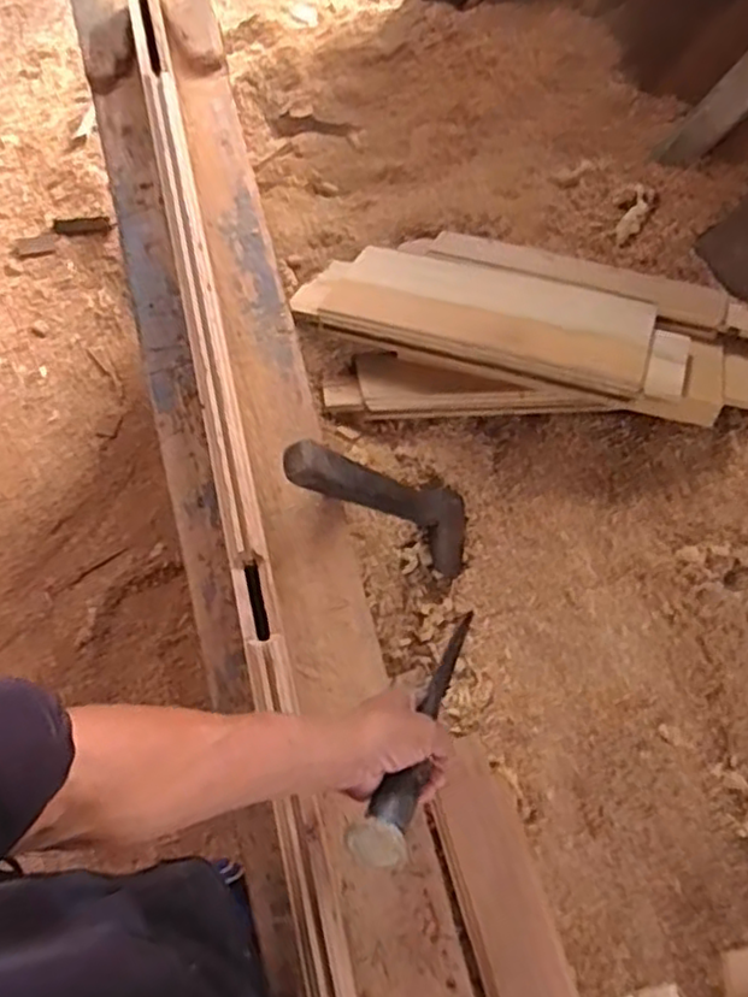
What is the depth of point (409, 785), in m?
0.658
